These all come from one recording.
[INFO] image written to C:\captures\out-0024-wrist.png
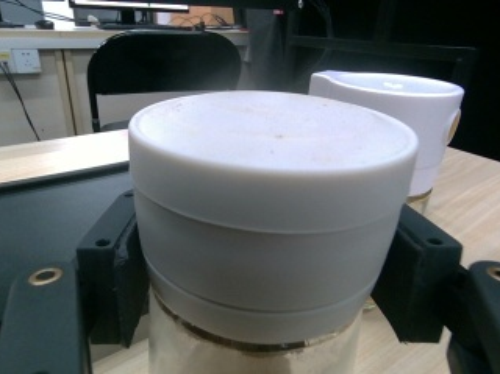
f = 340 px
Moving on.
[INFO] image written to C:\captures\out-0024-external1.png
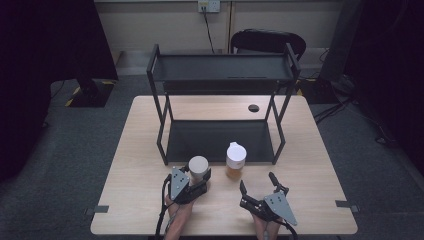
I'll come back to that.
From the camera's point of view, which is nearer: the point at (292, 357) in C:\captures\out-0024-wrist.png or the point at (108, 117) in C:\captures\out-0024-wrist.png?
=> the point at (292, 357) in C:\captures\out-0024-wrist.png
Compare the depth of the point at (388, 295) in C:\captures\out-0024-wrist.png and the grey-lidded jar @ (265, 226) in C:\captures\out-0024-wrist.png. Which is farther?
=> the point at (388, 295) in C:\captures\out-0024-wrist.png
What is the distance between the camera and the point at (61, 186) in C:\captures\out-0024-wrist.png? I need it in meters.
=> 0.343 metres
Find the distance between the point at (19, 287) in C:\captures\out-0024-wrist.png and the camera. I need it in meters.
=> 0.059 metres
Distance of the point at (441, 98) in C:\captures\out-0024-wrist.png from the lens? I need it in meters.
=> 0.181 metres
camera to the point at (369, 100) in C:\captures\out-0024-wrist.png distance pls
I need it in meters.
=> 0.185 metres
